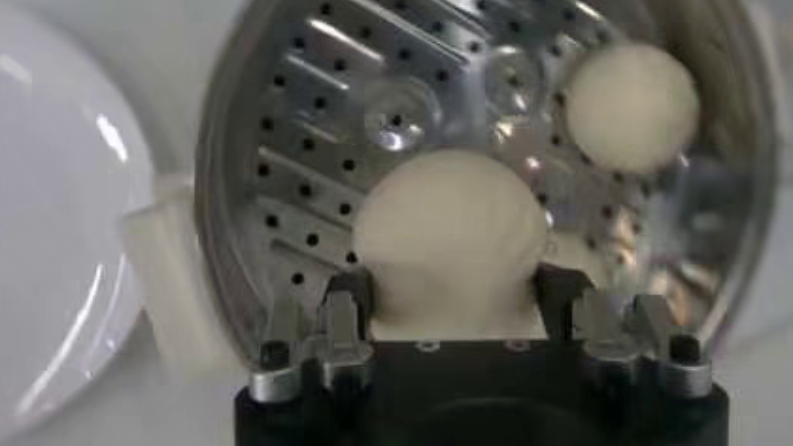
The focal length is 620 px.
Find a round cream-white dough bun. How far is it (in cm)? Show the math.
Position in the image: (633, 93)
Opposite edges: (567, 108), (699, 108)
Apparent size = 699 − 567 = 132 px
Physical size ≈ 7.4 cm
Distance from the camera = focal length × physical size / apparent size = 620 × 7.4 / 132 = 34.8 cm
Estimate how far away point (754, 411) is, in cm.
60.9
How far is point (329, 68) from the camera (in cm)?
33.9
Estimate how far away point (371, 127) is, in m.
0.35
